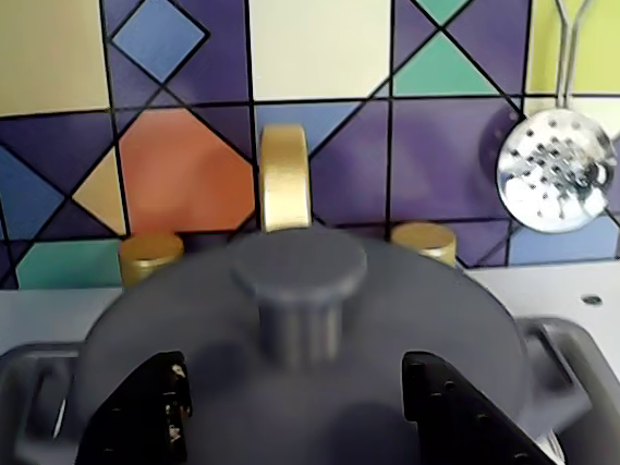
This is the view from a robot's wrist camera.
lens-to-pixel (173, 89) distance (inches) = 11.8
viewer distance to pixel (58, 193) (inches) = 12.7
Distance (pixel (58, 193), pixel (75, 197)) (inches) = 0.3
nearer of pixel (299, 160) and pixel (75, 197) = pixel (299, 160)
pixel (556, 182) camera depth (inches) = 12.3
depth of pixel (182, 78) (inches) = 11.7
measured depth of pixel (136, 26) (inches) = 11.3
